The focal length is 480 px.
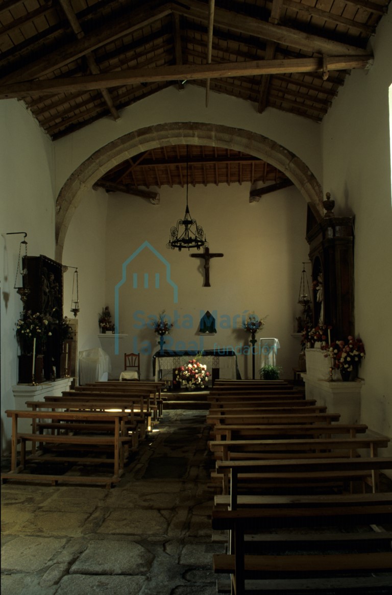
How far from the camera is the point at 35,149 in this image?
7582 millimetres

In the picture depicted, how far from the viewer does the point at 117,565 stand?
9.44ft

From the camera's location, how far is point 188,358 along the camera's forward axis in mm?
10977

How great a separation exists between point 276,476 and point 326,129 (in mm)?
6576

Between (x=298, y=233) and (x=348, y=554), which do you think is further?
(x=298, y=233)

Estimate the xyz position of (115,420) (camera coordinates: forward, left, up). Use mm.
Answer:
(4680, 788, -1196)

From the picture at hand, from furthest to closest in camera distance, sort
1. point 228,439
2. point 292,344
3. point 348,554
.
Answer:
point 292,344 > point 228,439 > point 348,554

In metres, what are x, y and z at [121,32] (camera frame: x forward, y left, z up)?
(6.25, 0.97, 3.44)

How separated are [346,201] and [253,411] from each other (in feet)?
10.9

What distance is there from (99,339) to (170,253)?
3.15 metres

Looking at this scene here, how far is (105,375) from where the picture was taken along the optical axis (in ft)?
38.7

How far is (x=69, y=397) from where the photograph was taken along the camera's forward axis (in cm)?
634

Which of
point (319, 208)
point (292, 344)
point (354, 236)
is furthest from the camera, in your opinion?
point (292, 344)

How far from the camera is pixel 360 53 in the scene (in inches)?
222

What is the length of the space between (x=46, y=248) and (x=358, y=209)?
4.98m

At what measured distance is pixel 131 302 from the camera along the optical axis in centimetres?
1379

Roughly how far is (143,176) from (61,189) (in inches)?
196

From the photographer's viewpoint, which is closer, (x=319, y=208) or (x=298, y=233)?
(x=319, y=208)

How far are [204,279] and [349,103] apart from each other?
772cm

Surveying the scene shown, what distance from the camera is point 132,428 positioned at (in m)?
5.95

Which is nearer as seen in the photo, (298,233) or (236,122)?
(236,122)

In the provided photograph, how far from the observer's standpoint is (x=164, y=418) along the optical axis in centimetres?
845

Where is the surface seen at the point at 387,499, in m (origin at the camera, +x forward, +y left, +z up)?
(2.38, -0.95, -1.00)
